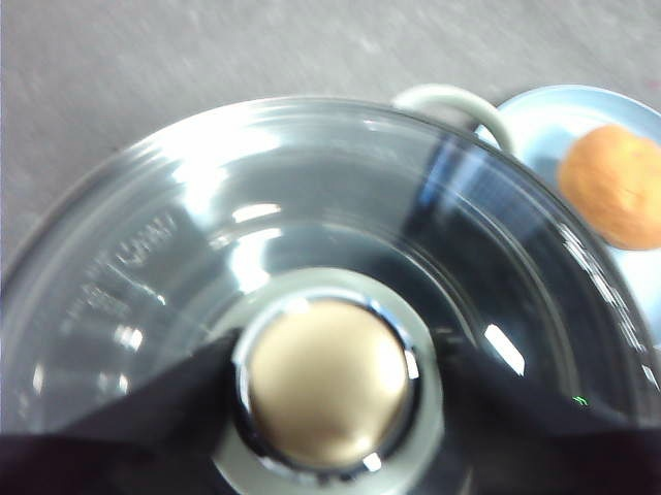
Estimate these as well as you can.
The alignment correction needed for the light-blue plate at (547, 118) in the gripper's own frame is 159mm right and 39mm up.
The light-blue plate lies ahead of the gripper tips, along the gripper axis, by 255mm.
